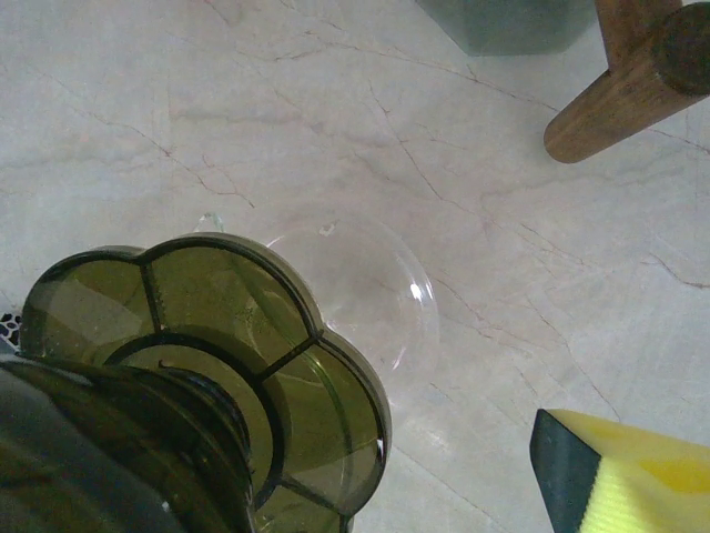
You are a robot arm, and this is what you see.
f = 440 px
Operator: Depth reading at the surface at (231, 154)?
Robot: 208 millimetres.
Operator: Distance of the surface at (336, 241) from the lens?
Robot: 206 millimetres.
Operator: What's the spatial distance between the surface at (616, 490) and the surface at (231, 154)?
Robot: 194 millimetres.
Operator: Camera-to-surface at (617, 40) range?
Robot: 105 millimetres.
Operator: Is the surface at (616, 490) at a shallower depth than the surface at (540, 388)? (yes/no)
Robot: Yes.
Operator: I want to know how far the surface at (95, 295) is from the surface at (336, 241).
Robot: 119 millimetres.
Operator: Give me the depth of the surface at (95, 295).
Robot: 101 millimetres.
